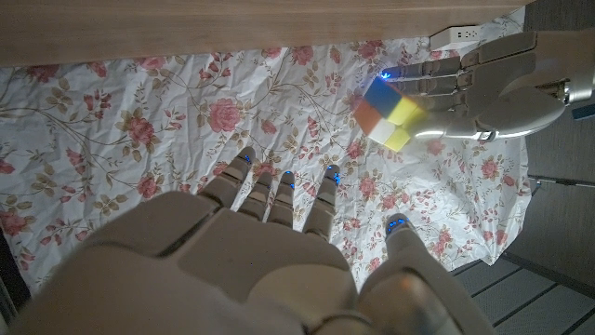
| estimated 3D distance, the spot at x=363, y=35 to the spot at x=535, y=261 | 205.9 cm. |
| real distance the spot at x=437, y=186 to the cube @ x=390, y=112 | 65.6 cm. |
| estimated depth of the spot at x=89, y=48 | 39.0 cm. |
